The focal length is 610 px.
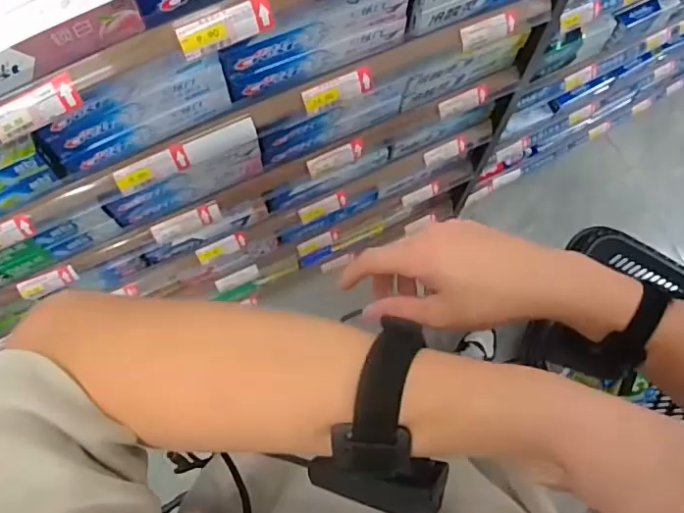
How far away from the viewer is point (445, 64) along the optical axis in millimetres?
854

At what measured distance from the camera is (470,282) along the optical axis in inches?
15.89

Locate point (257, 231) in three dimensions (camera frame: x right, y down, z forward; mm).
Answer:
(-162, -46, 1152)

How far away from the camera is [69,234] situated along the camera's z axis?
2.649 feet

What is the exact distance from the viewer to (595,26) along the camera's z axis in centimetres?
106.9

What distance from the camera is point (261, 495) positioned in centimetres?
44.2

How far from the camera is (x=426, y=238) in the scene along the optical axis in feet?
1.387

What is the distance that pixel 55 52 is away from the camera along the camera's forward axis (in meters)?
0.482

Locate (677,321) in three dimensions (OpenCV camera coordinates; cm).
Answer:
(23.0, 5.4, 37.1)

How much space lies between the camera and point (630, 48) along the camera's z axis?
118.8cm

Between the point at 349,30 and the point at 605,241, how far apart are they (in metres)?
0.792

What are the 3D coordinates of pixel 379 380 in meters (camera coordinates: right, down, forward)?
(0.016, 0.055, 0.265)

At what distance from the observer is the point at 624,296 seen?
384 millimetres
